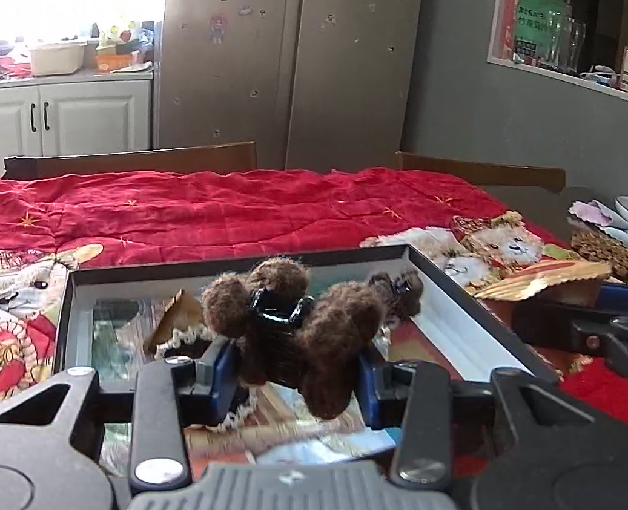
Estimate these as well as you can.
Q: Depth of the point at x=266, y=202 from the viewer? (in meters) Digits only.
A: 0.58
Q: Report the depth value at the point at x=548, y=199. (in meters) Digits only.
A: 0.84
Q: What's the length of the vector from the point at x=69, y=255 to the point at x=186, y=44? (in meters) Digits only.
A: 1.06
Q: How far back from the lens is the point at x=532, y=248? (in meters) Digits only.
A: 0.56
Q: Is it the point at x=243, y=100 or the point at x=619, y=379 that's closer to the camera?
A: point at x=619, y=379
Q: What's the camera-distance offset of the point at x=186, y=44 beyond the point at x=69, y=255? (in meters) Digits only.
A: 0.83
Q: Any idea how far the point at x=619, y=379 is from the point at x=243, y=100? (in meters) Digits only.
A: 1.33
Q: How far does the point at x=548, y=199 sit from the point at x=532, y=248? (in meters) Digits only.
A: 0.36
